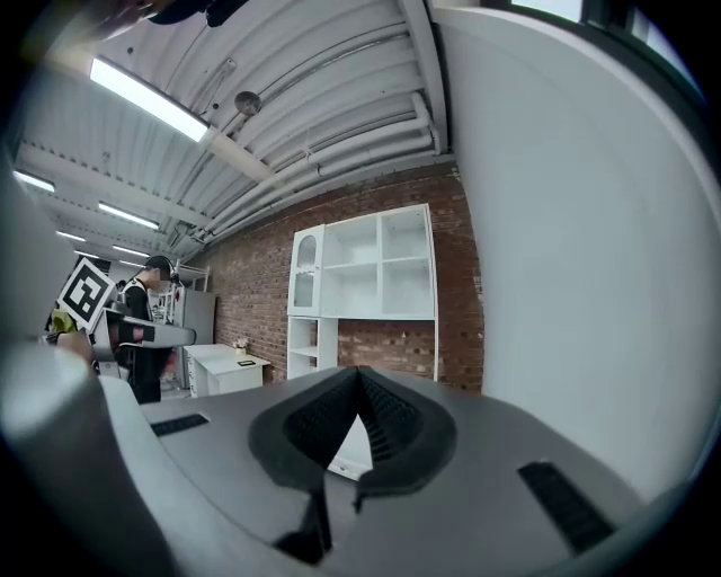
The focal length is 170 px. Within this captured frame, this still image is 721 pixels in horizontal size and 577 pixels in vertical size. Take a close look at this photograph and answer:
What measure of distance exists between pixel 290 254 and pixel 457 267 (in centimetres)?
153.8

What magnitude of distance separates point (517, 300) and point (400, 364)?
32.75 inches

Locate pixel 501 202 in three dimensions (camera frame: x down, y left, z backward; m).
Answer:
(-0.339, -0.564, -0.537)

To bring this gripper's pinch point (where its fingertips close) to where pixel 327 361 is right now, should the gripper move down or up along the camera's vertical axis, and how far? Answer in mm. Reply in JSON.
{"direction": "down", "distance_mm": 453}

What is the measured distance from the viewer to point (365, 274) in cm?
118.3

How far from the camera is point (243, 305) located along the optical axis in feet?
6.228

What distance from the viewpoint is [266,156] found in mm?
1438

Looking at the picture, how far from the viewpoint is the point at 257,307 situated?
177.6 cm

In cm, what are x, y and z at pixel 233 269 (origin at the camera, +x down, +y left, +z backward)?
(-23.3, 186.9, -213.2)

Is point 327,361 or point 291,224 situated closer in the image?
point 327,361

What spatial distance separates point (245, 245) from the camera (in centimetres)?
210.0

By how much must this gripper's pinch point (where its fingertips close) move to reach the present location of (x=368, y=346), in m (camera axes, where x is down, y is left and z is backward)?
(0.390, -0.054, -1.099)

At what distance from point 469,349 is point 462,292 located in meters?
0.371

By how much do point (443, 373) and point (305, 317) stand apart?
97.8 cm

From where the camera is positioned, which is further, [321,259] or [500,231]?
[321,259]

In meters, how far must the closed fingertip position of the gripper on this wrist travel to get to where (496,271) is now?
0.899

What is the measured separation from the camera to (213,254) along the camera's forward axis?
2593mm

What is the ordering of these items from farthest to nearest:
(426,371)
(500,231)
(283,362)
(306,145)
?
(283,362) → (306,145) → (426,371) → (500,231)

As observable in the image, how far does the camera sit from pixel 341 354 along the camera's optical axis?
1279 mm

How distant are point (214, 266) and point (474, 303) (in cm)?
371.0

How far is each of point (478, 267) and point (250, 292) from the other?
7.577ft

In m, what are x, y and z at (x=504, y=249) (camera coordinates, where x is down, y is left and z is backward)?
(-0.154, -0.599, -0.594)

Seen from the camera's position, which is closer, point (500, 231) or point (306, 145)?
point (500, 231)

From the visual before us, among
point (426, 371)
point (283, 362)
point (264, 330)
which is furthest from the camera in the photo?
point (264, 330)

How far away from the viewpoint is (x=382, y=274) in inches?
36.86

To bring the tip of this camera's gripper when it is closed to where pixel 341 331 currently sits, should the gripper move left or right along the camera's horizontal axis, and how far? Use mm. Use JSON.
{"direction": "left", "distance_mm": 155}

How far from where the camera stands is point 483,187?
2.300ft
